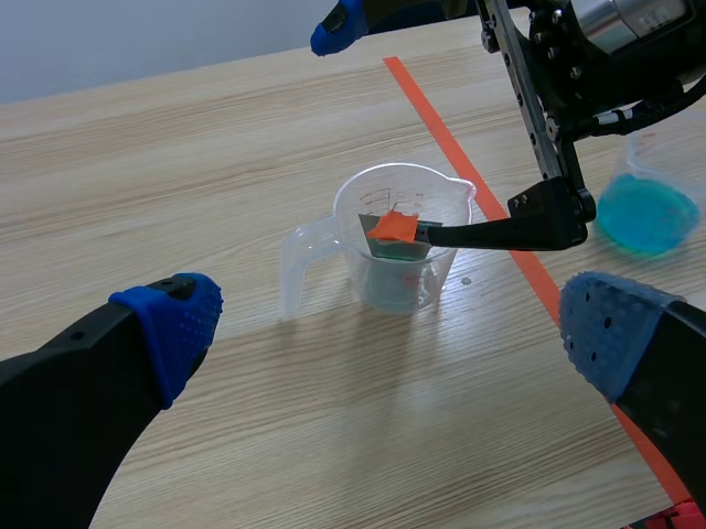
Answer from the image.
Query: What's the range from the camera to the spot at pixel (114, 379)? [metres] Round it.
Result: ~0.08 m
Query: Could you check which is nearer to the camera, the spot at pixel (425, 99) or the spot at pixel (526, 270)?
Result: the spot at pixel (526, 270)
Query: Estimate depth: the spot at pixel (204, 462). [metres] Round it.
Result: ~0.28 m
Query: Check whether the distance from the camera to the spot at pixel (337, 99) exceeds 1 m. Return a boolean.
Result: false
